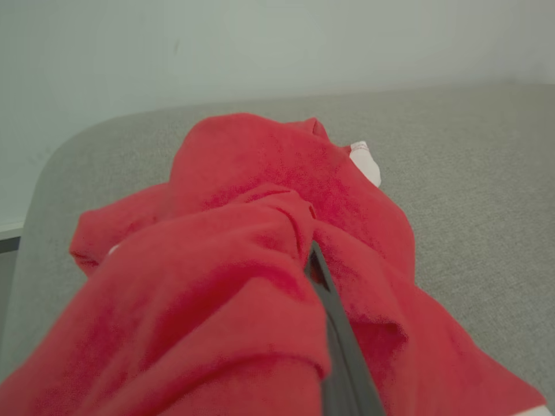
Prompt: Determine whether the surface at (446, 105) or the surface at (272, 88) is closer to the camera.
Response: Measured from the camera, the closer of the surface at (446, 105) and the surface at (272, 88) is the surface at (446, 105).

Prompt: Hey, which is nearer the camera, the surface at (531, 292) or the seat at (511, 202)?
Response: From the camera's viewpoint, the closer of the surface at (531, 292) and the seat at (511, 202) is the surface at (531, 292).

Prompt: So how far away from us is the surface at (64, 115) in this picture?
Response: The surface at (64, 115) sits 40.7 centimetres from the camera.

Prompt: Quick one: depth of the surface at (473, 195)?
Response: The surface at (473, 195) has a depth from the camera of 20.4 centimetres.

Prompt: Can you tell how far the surface at (245, 36) is from the camera?
Response: The estimated depth of the surface at (245, 36) from the camera is 38.5 centimetres.

